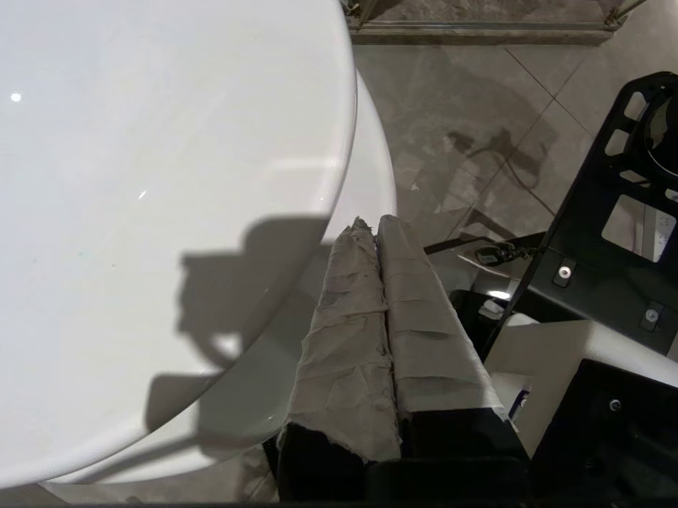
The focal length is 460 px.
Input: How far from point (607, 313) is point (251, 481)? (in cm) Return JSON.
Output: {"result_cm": 63.8}
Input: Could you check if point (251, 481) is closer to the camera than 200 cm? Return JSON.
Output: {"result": true}
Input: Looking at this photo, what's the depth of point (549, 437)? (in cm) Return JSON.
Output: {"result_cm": 22.0}
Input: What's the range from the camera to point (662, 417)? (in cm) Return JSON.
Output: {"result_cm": 20.3}
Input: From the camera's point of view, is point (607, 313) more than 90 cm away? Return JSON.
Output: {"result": false}
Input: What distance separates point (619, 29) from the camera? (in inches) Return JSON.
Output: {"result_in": 39.8}
